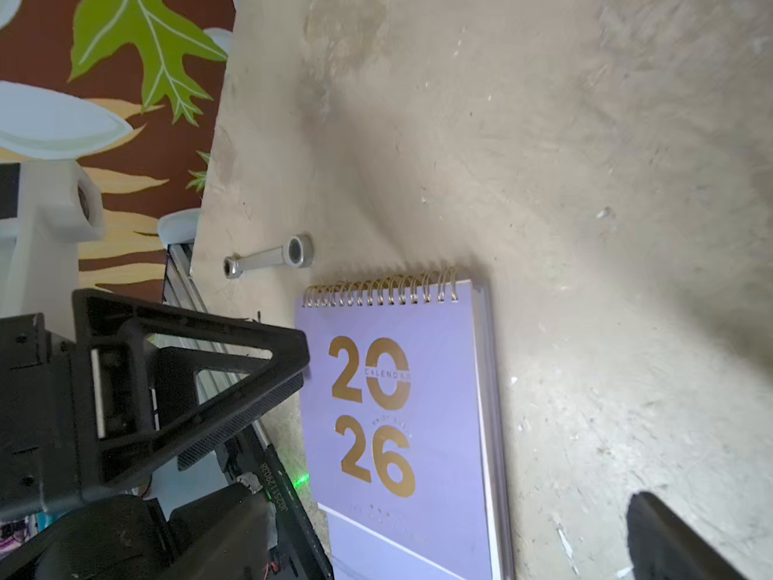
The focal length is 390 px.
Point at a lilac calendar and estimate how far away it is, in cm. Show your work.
Location: (399, 404)
Opposite edges: (389, 278), (410, 554)
Size in pixels = sqrt((410 - 389)^2 + (554 - 278)^2) = 277 px
Real size: about 14.0 cm
Depth = focal length * real size / size in pixels = 390 * 14.0 / 277 = 19.7 cm
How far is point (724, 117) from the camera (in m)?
0.12
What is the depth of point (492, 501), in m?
0.18
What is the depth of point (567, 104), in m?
0.15
